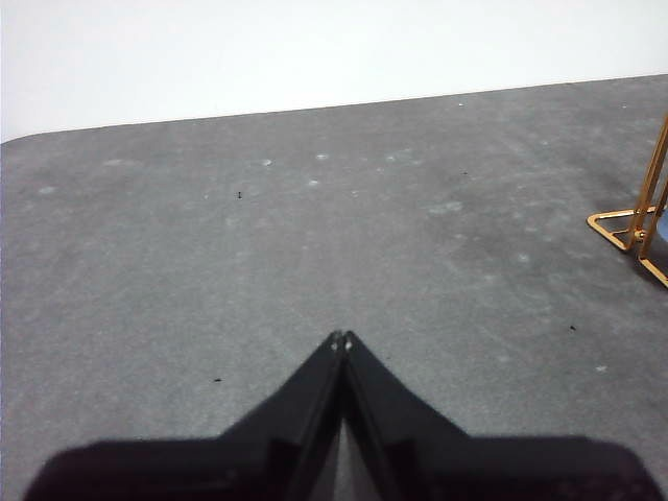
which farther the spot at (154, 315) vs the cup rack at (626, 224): The cup rack at (626, 224).
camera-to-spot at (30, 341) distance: 31.3 centimeters.
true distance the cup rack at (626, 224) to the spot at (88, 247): 45.2 centimeters.
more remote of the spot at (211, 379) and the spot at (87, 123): The spot at (87, 123).
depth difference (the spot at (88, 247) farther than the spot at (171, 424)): 15.7 centimeters.
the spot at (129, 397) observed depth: 27.0 centimeters.
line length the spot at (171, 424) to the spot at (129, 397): 3.6 centimeters.
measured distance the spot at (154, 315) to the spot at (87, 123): 49.2 centimeters.
